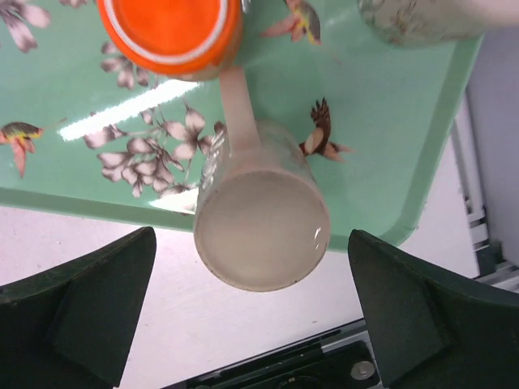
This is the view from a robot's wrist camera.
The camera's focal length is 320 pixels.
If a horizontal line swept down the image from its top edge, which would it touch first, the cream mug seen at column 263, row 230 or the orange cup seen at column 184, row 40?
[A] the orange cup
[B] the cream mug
A
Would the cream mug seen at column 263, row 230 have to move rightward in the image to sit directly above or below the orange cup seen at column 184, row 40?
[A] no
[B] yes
A
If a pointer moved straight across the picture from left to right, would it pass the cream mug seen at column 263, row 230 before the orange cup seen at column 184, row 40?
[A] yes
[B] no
B
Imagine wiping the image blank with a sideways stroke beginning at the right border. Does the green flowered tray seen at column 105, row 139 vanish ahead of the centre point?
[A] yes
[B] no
B
